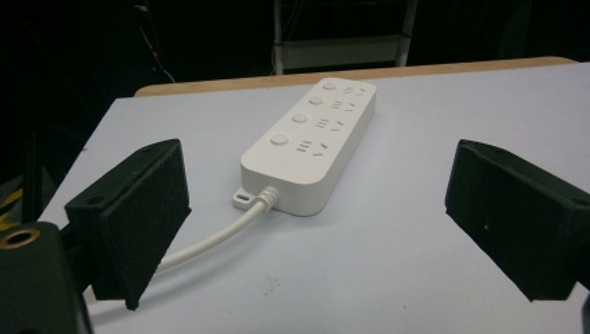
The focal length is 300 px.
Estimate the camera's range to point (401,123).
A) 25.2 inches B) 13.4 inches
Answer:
B
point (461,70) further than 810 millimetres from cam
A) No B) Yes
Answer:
A
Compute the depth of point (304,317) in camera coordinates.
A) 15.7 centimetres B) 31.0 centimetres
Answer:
A
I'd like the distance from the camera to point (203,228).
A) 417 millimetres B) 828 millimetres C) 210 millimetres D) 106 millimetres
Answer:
C
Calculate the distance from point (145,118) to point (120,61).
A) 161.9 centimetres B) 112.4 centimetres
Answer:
B
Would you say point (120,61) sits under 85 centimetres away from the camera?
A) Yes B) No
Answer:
B
